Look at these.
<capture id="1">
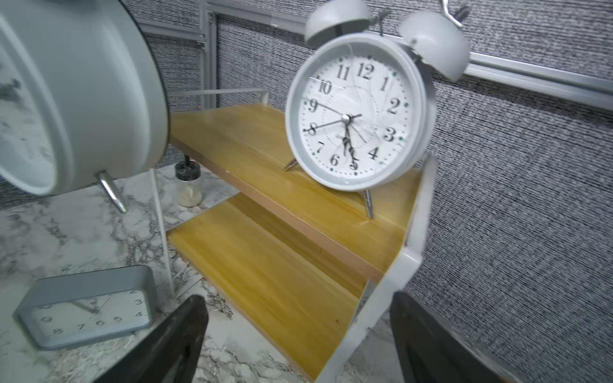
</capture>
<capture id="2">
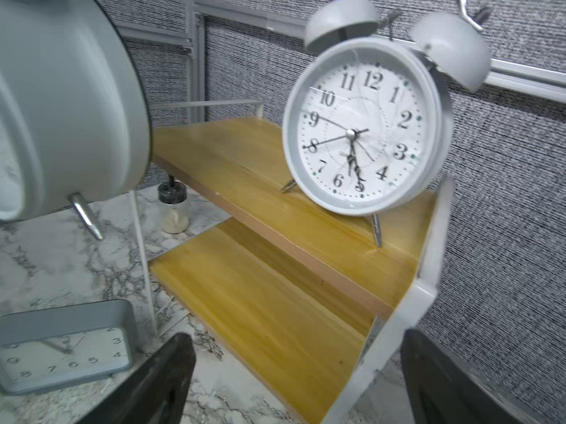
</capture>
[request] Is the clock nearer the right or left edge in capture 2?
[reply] left
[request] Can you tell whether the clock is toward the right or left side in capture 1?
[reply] left
